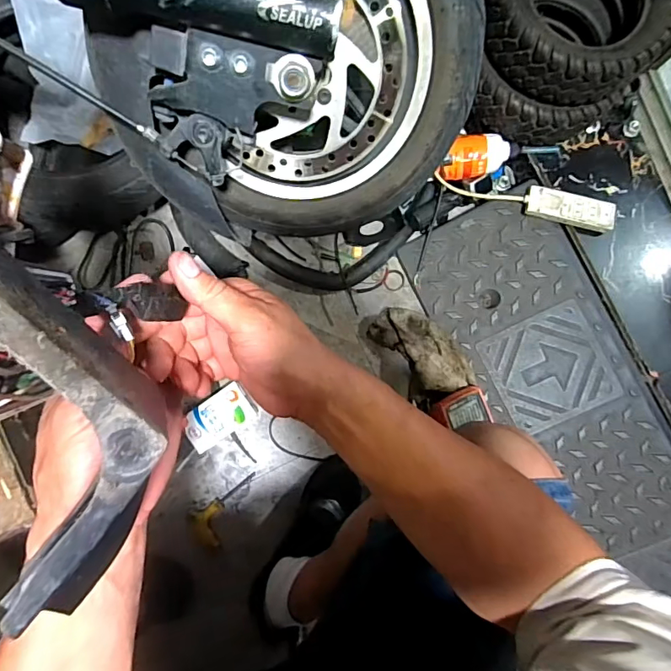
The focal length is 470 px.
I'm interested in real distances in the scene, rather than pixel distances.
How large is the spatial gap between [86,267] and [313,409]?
0.63m

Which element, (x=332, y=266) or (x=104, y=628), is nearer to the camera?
(x=104, y=628)

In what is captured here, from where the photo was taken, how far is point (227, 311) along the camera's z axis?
11.86 inches

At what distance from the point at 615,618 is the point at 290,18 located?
0.40m

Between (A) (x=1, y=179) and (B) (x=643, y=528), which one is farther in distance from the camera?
(B) (x=643, y=528)

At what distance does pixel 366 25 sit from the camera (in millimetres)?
288

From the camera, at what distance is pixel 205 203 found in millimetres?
338

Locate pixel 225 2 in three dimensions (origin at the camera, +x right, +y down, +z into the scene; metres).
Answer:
(-0.055, -0.166, 0.236)

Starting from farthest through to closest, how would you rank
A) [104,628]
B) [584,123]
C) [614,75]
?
[584,123] > [614,75] > [104,628]

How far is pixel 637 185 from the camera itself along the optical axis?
801 mm

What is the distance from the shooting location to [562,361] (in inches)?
30.93

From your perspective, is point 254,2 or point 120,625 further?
point 120,625

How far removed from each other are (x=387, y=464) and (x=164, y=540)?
0.56 meters

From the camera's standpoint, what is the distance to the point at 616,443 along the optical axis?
2.555 feet

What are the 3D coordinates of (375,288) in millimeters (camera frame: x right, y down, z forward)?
(69, -81, 820)

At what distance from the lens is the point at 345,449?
348mm

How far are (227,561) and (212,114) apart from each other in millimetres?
691

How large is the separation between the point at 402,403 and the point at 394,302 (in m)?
0.51

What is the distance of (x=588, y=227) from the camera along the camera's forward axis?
0.77 meters

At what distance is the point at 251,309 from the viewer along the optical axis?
30.2 centimetres

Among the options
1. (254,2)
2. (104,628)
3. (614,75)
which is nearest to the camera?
(254,2)

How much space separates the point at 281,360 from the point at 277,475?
52.3cm

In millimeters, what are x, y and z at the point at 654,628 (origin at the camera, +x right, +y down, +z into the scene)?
(195, 179, 290)
